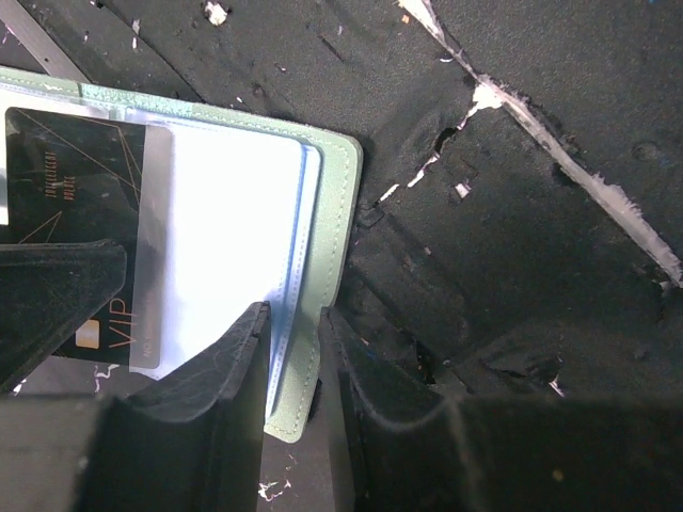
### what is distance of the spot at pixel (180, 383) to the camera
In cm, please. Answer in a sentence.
Along the camera's viewing axis, the spot at pixel (180, 383) is 8.0 centimetres out.

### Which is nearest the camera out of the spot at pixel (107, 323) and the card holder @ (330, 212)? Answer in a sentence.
Of the two, the spot at pixel (107, 323) and the card holder @ (330, 212), the one nearest the camera is the card holder @ (330, 212).

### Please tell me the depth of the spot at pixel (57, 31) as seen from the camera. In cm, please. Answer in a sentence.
The range from the camera to the spot at pixel (57, 31) is 15.6 centimetres.

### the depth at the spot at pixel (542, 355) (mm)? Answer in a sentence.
Seen from the camera, the spot at pixel (542, 355) lies at a depth of 134 millimetres.

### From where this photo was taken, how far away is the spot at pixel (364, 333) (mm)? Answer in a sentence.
The distance from the camera to the spot at pixel (364, 333) is 151 millimetres.

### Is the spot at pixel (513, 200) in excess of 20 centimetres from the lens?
no

